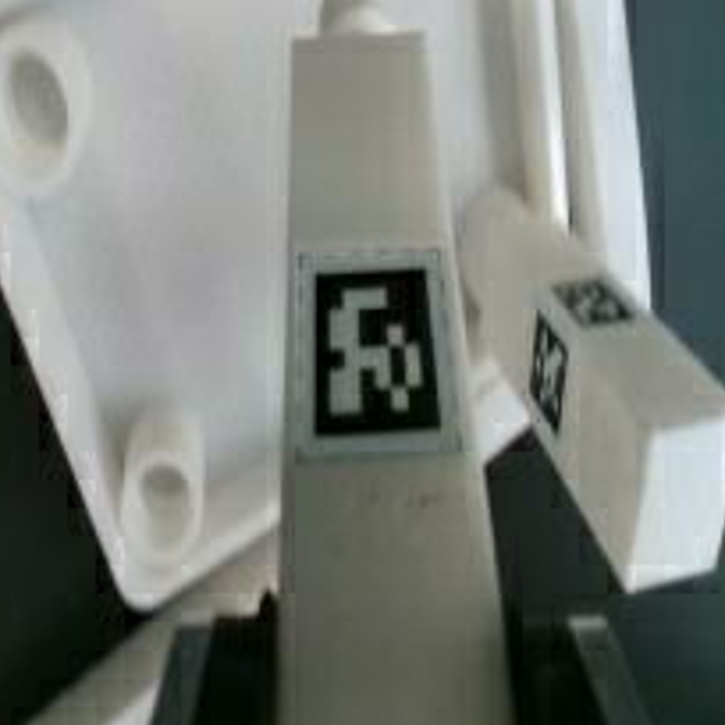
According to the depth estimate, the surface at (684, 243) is 30.0 cm from the camera.
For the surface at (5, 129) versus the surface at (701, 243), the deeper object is the surface at (701, 243).
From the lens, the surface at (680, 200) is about 29.2 cm away.
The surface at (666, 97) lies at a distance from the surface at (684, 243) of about 5.0 cm.
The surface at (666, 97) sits 27.5 cm from the camera.
